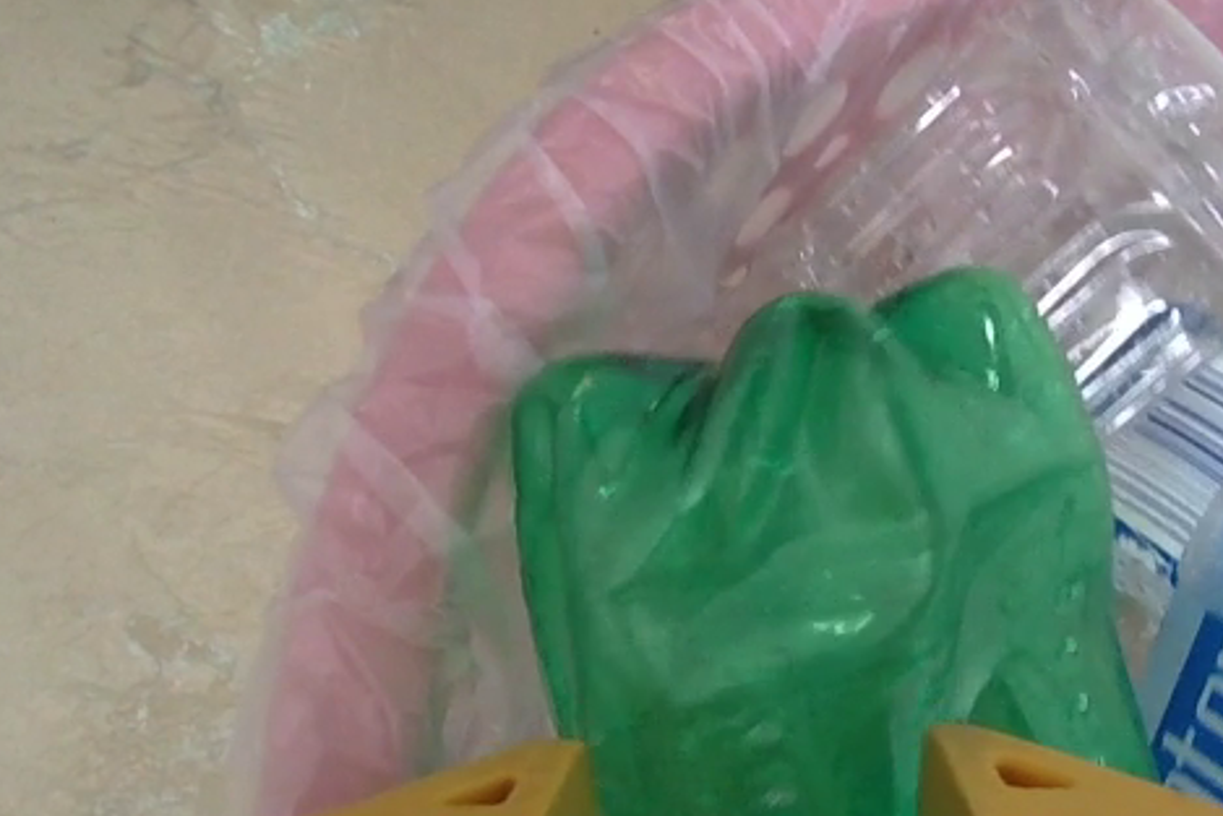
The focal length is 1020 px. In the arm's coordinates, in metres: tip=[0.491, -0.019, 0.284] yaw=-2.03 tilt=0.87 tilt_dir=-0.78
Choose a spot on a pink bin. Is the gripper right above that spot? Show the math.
Pink bin: at (783, 53)
Going straight down, the gripper lands at: (749, 776)
Error right in the picture ≈ 0.005 m
Error up in the picture ≈ 0.086 m
Picture right, in the arm's axes = (cos(yaw), sin(yaw)) = (cos(-2.03), sin(-2.03)) = (-0.443, -0.896)
Picture up, in the arm's axes = (-sin(yaw), cos(yaw)) = (0.896, -0.443)
Move = error right × picture right + error up × picture up = 0.005 × (-0.443, -0.896) + 0.086 × (0.896, -0.443) = (0.075, -0.043) m
Goal = tip + move = (0.491, -0.019) + (0.075, -0.043) = (0.566, -0.062) m
Length of the move = √(0.075² + (-0.043)²) = 0.086 m
Lined up (within 0.02 m)? 0.086 ≥ 0.02, so no
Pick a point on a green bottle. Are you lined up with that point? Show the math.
Green bottle: at (822, 543)
Going straight down, the gripper lands at: (749, 776)
Error right in the picture ≈ 0.001 m
Error up in the picture ≈ 0.019 m
Picture right, in the arm's axes = (cos(yaw), sin(yaw)) = (cos(-2.03), sin(-2.03)) = (-0.443, -0.896)
Picture up, in the arm's axes = (-sin(yaw), cos(yaw)) = (0.896, -0.443)
Move = error right × picture right + error up × picture up = 0.001 × (-0.443, -0.896) + 0.019 × (0.896, -0.443) = (0.017, -0.009) m
Goal = tip + move = (0.491, -0.019) + (0.017, -0.009) = (0.508, -0.028) m
Length of the move = √(0.017² + (-0.009)²) = 0.019 m
Lined up (within 0.02 m)? 0.019 < 0.02, so yes
